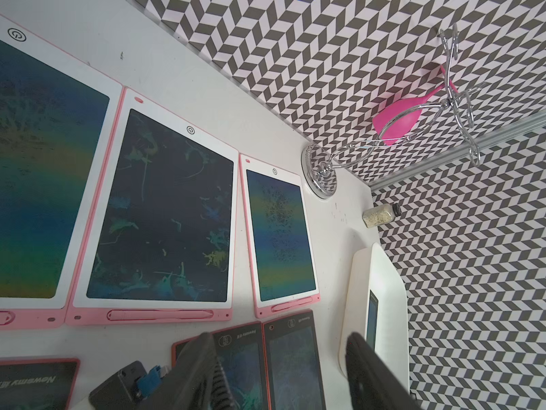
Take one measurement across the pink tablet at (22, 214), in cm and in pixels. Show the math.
Real span ≈ 30.3 cm
Endpoints: (22, 28), (22, 328)
Apparent span = 328 - 28 = 300 px
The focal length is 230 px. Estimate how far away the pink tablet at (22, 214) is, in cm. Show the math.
Distance = focal length · real span / apparent span = 230 · 30.3 / 300 = 23.2 cm
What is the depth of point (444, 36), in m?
0.450
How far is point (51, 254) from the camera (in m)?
0.229
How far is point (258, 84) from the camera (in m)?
0.534
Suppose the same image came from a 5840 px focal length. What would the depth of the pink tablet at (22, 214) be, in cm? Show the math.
Distance = focal length · real span / apparent span = 5840 · 30.3 / 300 = 589.8 cm
